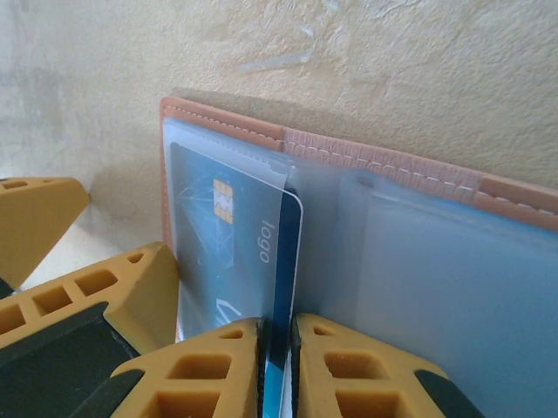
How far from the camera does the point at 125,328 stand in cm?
9.1

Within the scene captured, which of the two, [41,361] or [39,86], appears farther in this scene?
[39,86]

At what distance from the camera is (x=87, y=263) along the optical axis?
8.61 inches

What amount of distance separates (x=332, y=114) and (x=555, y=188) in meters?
0.046

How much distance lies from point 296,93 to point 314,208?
0.030 metres

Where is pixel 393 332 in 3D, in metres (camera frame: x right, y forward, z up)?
(0.027, 0.079, -0.029)

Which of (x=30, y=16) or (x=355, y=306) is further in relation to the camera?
(x=30, y=16)

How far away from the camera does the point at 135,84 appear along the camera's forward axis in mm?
135

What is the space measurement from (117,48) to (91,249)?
0.403 feet

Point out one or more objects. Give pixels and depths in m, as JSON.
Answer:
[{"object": "blue credit card", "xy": [230, 235], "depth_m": 0.106}, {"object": "card holder", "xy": [392, 166], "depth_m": 0.075}]

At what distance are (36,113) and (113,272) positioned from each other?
6.89 inches

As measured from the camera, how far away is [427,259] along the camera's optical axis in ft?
0.232

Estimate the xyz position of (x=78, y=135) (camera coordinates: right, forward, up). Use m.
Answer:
(-0.106, 0.182, 0.038)

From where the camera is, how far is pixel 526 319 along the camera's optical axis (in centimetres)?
6.2

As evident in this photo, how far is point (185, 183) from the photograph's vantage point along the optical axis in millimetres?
119

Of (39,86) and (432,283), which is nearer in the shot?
(432,283)

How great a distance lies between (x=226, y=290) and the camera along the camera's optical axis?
11.3cm

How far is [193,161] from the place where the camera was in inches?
4.46
